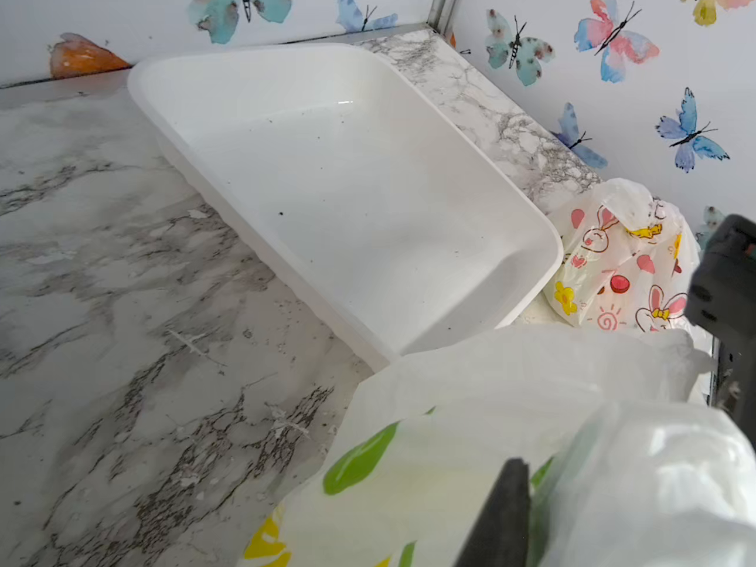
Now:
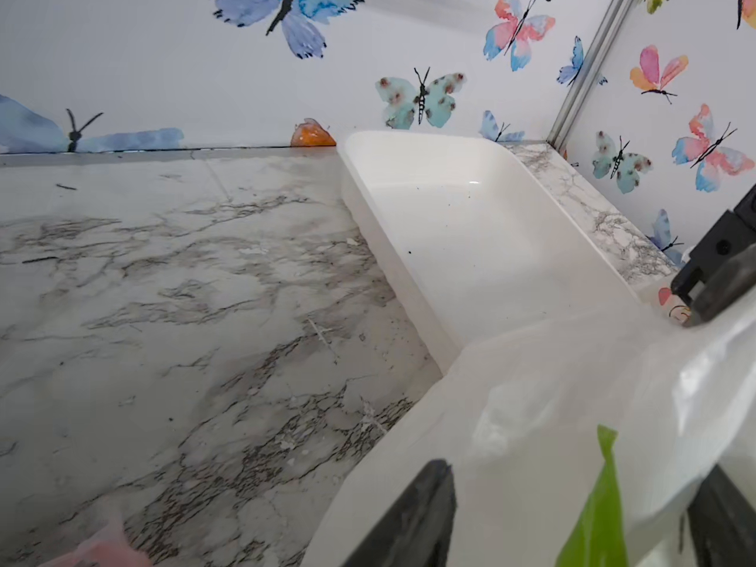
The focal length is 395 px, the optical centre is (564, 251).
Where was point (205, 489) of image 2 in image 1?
[100, 561]
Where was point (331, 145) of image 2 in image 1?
[120, 68]
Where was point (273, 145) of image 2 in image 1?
[24, 81]
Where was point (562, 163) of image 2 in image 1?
[451, 54]
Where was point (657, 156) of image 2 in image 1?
[559, 42]
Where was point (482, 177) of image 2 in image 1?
[352, 96]
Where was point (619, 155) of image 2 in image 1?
[516, 40]
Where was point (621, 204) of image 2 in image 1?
[524, 100]
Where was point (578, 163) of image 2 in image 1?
[470, 50]
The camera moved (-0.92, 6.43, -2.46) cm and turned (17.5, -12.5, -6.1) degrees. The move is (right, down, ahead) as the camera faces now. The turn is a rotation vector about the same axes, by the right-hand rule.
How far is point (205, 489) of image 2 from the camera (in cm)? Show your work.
In image 1: (100, 561)
Lens distortion: small, but non-square pixels can throw off triangulation
Depth ≈ 23.8 cm
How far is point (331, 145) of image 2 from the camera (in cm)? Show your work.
In image 1: (120, 68)
Lens distortion: small, but non-square pixels can throw off triangulation
Depth ≈ 53.8 cm
